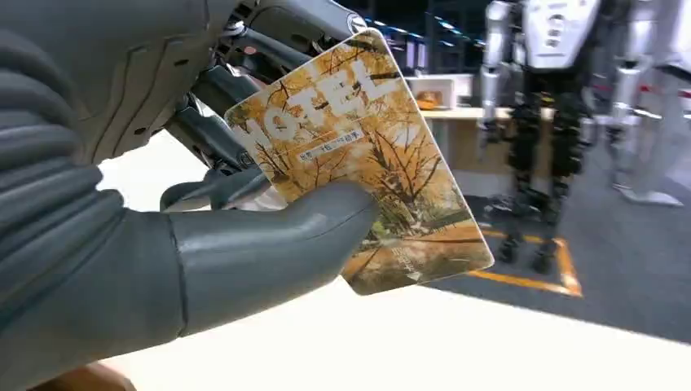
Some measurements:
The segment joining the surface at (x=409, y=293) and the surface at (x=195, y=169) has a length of 33.9 cm.
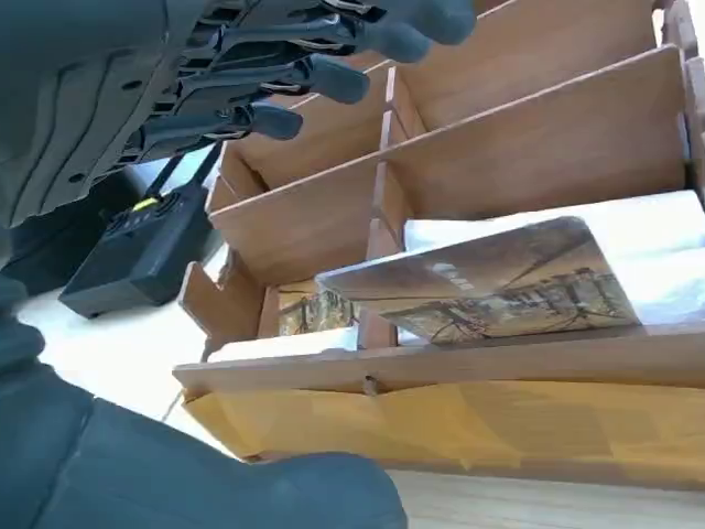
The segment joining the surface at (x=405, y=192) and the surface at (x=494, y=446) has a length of 9.5 cm.
